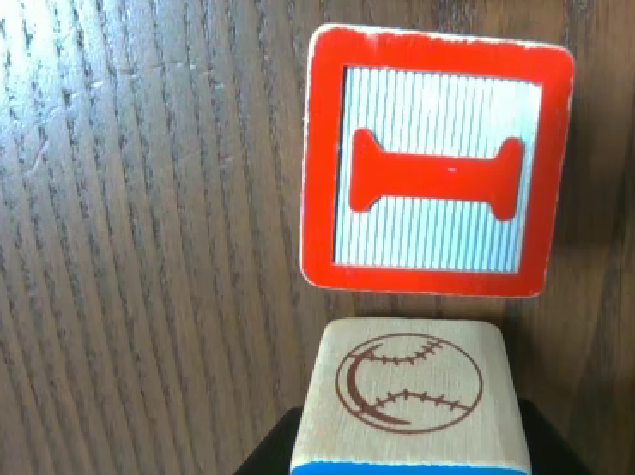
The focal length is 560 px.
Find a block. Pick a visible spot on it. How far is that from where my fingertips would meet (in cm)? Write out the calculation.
Where the fingertips would meet: at (398, 448), depth ≈ 9.5 cm
Block: at (411, 462), depth ≈ 6.9 cm
Forward = object depth - fingertip depth = 6.9 - 9.5 = -2.6 cm
Right of the fingertips ≈ 0.2 cm
Down from the fingertips ≈ -0.8 cm
Total distance = √(forward² + right² + down²) = √((-2.6)² + 0.2² + (-0.8)²) = 2.7 cm
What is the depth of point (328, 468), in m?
0.07
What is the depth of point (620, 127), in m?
0.10
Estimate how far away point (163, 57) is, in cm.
8.8
